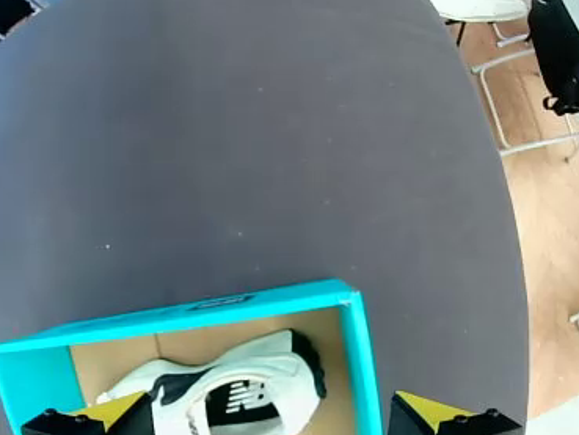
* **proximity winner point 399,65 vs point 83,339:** point 83,339
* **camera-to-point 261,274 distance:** 35 centimeters
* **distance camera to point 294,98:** 38 centimeters
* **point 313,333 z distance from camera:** 33 centimeters
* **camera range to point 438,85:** 37 centimeters
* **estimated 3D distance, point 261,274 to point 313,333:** 8 centimeters
